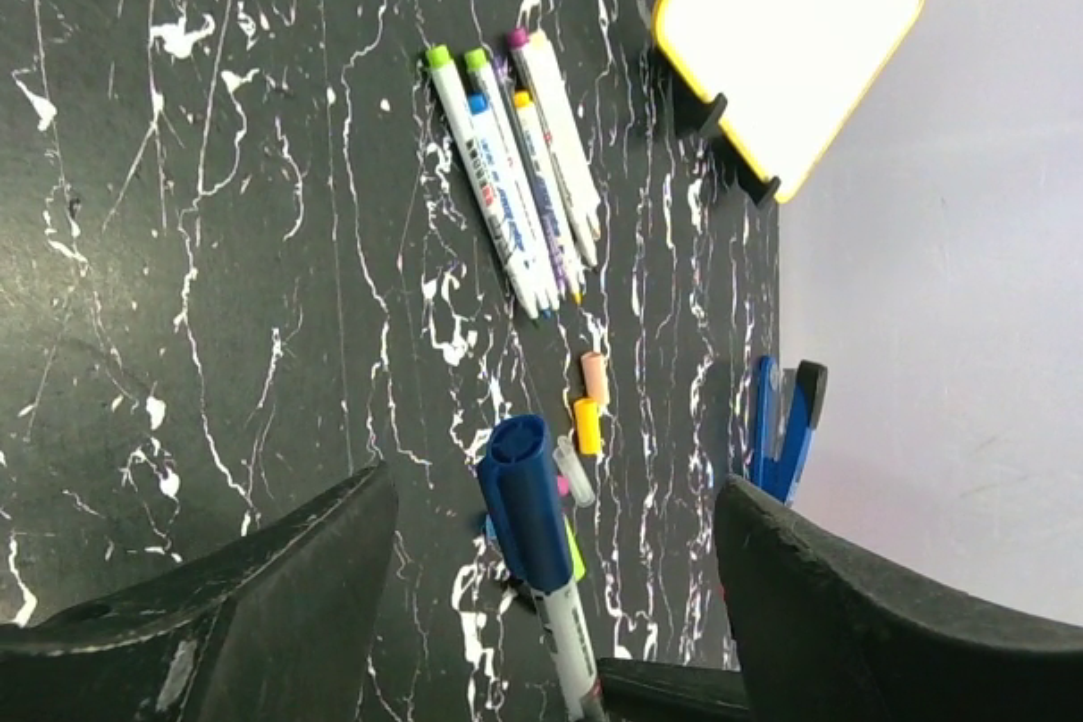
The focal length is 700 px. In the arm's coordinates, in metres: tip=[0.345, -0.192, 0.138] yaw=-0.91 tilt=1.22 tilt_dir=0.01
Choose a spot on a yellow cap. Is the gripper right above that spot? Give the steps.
Yellow cap: pixel (585, 410)
Going straight down, the gripper lands at: (204, 452)
Offset right in the picture ≈ 0.218 m
Offset up in the picture ≈ 0.007 m
Picture right, in the arm's axes = (cos(yaw), sin(yaw)) = (cos(-0.91), sin(-0.91)) = (0.614, -0.790)
Picture up, in the arm's axes = (-sin(yaw), cos(yaw)) = (0.790, 0.614)
Move = offset right × picture right + offset up × picture up = 0.218 × (0.614, -0.790) + 0.007 × (0.790, 0.614) = (0.139, -0.168) m
Goal = tip + move = (0.345, -0.192) + (0.139, -0.168) = (0.484, -0.360) m
Length of the move = √(0.139² + (-0.168)²) = 0.218 m
Lined up (within 0.02 m)? 0.218 ≥ 0.02, so no
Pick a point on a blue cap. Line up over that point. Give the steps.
Blue cap: pixel (513, 472)
Going straight down, the gripper lands at: (204, 452)
Offset right in the picture ≈ -0.024 m (measured in the arm's xy plane; from this camera angle, the point appears right of the landing spot)
Offset up in the picture ≈ 0.006 m (measured in the arm's xy plane; from this camera angle, the point appears below the landing spot)
Picture right, in the arm's axes = (cos(yaw), sin(yaw)) = (cos(-0.91), sin(-0.91)) = (0.614, -0.790)
Picture up, in the arm's axes = (-sin(yaw), cos(yaw)) = (0.790, 0.614)
Move = offset right × picture right + offset up × picture up = -0.024 × (0.614, -0.790) + 0.006 × (0.790, 0.614) = (-0.010, 0.023) m
Goal = tip + move = (0.345, -0.192) + (-0.010, 0.023) = (0.335, -0.169) m
Length of the move = √((-0.010)² + 0.023²) = 0.025 m
Lined up already (within 0.02 m)? 0.025 ≥ 0.02, so no
